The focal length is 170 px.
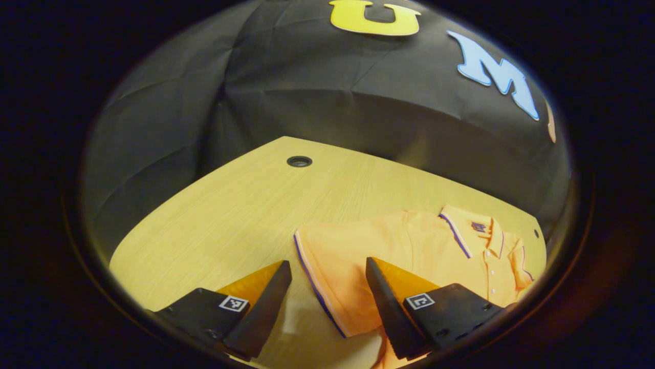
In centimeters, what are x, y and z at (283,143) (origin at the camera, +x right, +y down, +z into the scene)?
(-12.8, -14.6, 44.6)

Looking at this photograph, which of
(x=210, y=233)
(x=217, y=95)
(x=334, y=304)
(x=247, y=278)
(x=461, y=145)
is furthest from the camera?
(x=217, y=95)

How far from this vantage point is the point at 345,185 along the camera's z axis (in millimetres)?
301

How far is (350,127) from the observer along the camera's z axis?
1.501ft

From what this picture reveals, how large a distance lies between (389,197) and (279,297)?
0.26 m

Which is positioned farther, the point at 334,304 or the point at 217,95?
the point at 217,95

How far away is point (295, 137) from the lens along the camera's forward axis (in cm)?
54.0

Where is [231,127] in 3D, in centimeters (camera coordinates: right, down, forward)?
(-45.2, -32.3, 62.2)

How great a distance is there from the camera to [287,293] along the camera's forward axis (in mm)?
121

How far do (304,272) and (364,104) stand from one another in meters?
0.47

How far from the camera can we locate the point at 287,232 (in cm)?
18.7

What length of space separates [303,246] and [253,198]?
120 millimetres

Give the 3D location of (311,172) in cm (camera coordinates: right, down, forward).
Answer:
(-3.2, -3.6, 32.4)

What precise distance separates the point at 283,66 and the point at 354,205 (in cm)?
58.1

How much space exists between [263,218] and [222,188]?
10.9 cm

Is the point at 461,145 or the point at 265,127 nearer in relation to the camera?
the point at 461,145

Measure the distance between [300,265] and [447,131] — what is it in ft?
1.62

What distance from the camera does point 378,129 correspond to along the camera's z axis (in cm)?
42.9

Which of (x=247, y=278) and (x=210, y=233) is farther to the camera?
(x=210, y=233)

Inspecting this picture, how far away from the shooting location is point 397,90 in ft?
1.15

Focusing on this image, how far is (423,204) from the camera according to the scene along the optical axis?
0.28 meters

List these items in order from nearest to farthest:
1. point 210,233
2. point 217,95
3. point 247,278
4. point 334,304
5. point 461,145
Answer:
point 247,278 → point 334,304 → point 210,233 → point 461,145 → point 217,95

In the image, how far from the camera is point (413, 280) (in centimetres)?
8.9
